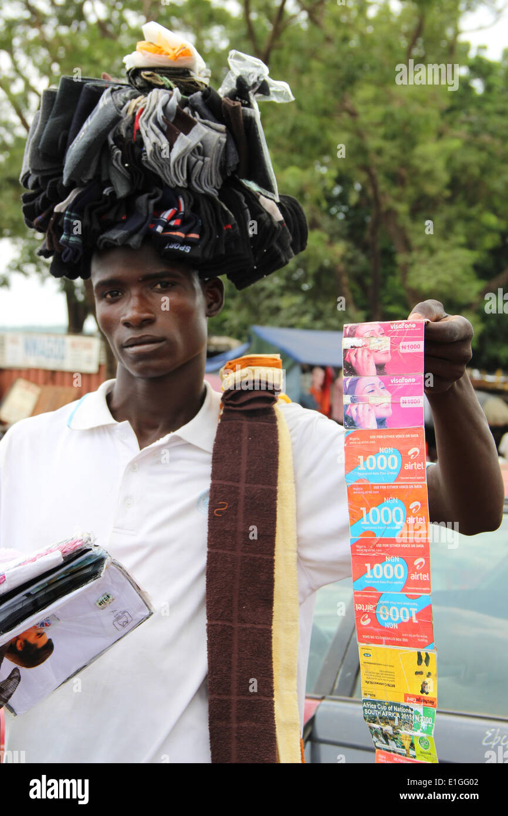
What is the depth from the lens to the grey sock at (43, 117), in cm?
176.8
